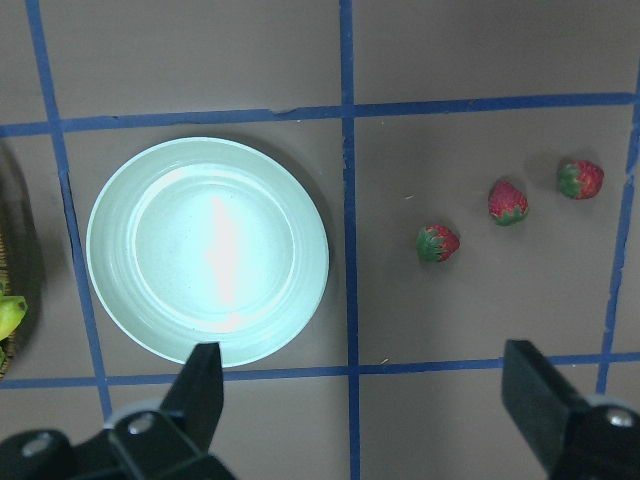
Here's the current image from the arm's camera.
left or right the plate at pixel [207, 250]	left
gripper advance to level with the plate at pixel [207, 250]	24.0 cm
